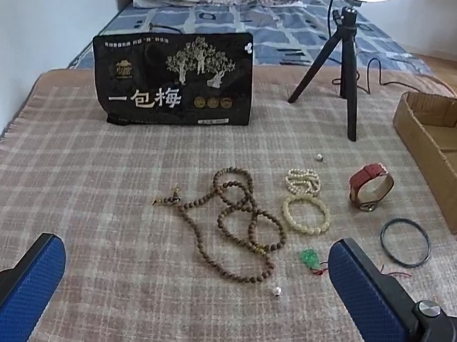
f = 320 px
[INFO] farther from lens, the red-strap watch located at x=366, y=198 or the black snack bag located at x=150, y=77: black snack bag
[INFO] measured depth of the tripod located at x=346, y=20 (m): 0.412
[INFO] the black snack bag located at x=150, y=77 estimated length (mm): 234
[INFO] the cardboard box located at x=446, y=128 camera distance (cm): 45.9
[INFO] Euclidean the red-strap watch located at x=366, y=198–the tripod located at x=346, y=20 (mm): 260
